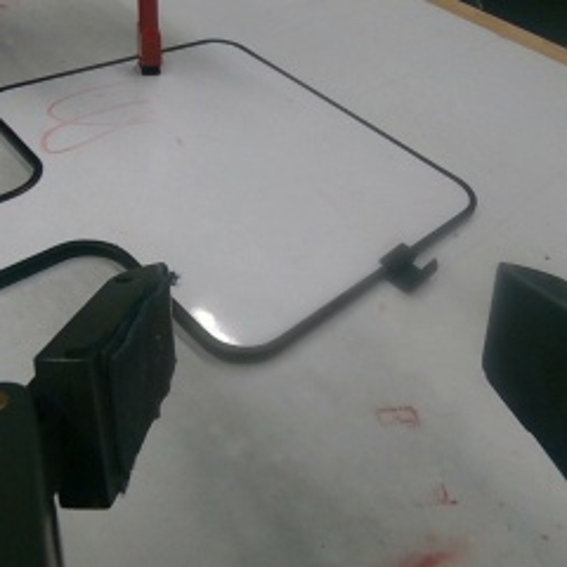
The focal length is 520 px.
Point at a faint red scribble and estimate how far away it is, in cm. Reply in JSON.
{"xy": [98, 112], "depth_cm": 25.4}
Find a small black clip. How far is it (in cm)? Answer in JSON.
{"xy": [402, 275], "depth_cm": 20.9}
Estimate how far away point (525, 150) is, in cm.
29.6
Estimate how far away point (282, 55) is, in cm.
33.4
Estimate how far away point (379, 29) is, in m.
0.389
